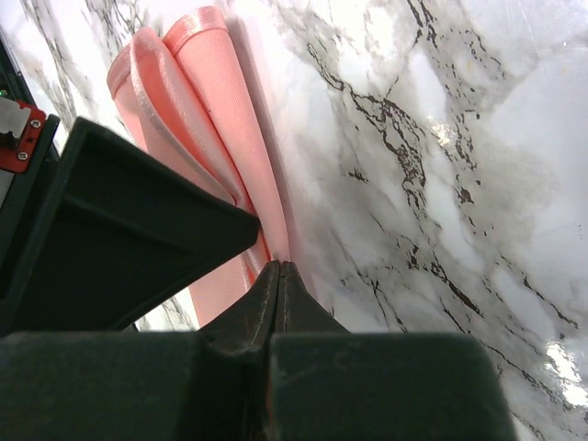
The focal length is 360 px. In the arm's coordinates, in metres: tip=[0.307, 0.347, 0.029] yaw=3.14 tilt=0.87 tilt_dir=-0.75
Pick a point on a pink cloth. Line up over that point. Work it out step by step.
Pink cloth: at (178, 89)
Going straight down, the gripper lands at: (300, 260)
Offset right in the picture ~ -0.048 m
Offset up in the picture ~ 0.072 m
Picture right, in the arm's axes = (cos(yaw), sin(yaw)) = (cos(3.14), sin(3.14)) = (-1.000, 0.002)
Picture up, in the arm's axes = (-sin(yaw), cos(yaw)) = (-0.002, -1.000)
Move = offset right * picture right + offset up * picture up = -0.048 * (-1.000, 0.002) + 0.072 * (-0.002, -1.000) = (0.048, -0.072) m
Target = tip + move = (0.307, 0.347) + (0.048, -0.072) = (0.355, 0.275) m
Distance to move = sqrt(0.048**2 + (-0.072)**2) = 0.087 m
Lined up before the move (within 0.02 m)? 0.087 >= 0.02, so no
